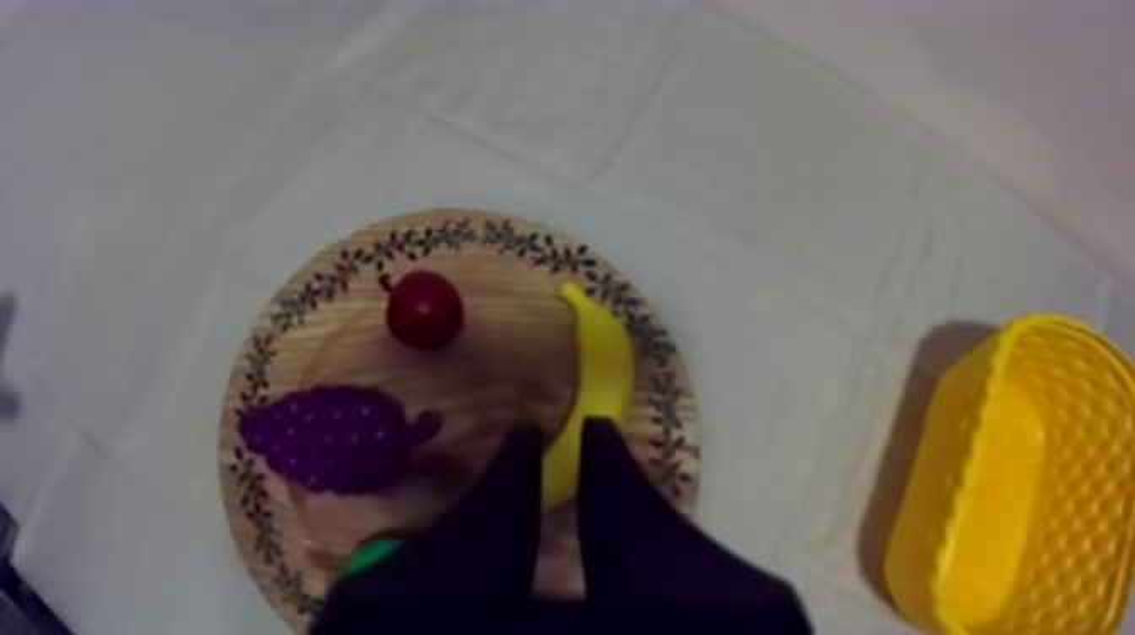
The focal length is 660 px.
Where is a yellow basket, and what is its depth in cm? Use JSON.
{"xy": [1014, 527], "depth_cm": 40.5}
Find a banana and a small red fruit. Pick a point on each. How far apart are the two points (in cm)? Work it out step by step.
Banana: at (605, 387), depth ≈ 37.2 cm
Small red fruit: at (423, 308), depth ≈ 37.1 cm
Gap in the image plane ≈ 11.4 cm
Depth gap = 37.2 - 37.1 = 0.1 cm
Straight-line distance = √(gap in the image plane² + depth gap²) = √(11.4² + 0.1²) = 11.4 cm
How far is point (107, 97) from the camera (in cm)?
43.3
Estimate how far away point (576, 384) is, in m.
0.405
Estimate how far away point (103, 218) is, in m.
0.407
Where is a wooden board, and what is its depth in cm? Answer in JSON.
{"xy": [499, 380], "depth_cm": 40.4}
